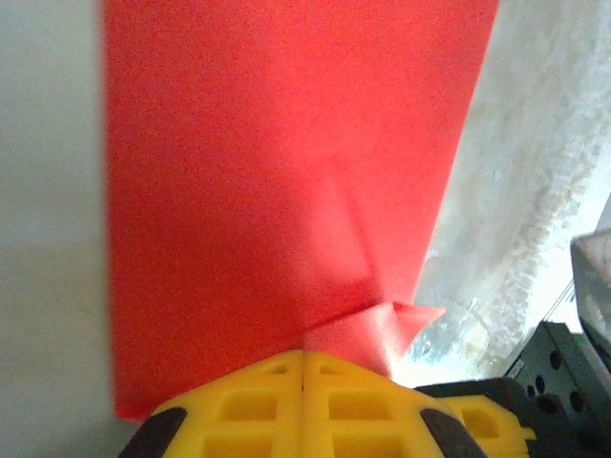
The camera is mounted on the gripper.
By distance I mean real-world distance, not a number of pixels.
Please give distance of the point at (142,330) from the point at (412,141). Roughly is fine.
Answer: 77 millimetres
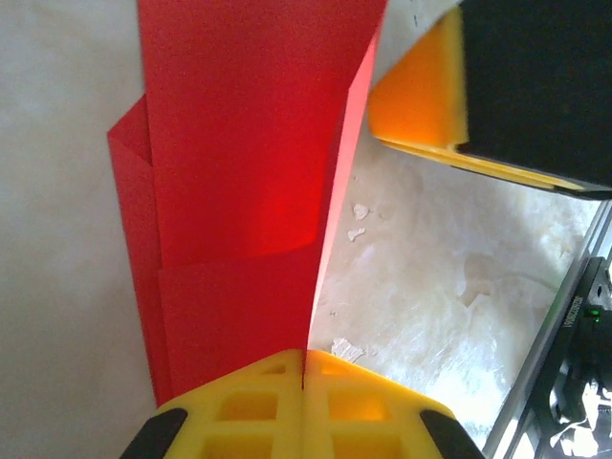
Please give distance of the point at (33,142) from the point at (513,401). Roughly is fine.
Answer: 265 millimetres
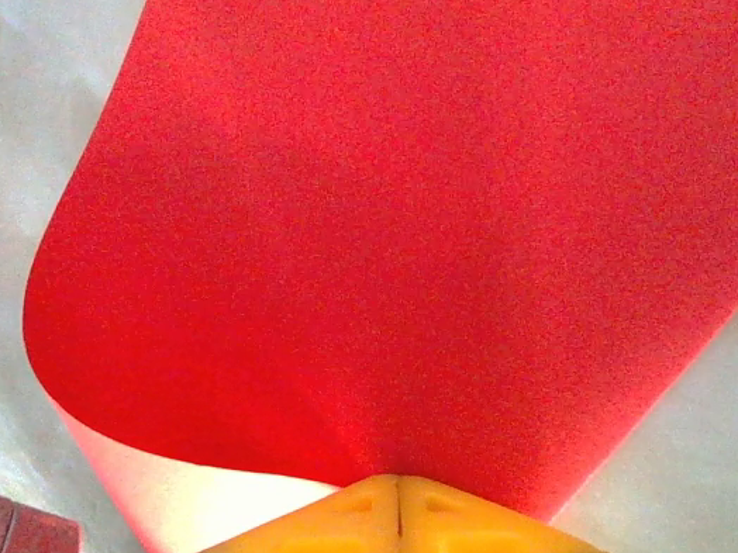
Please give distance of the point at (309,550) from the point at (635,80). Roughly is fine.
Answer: 71 millimetres
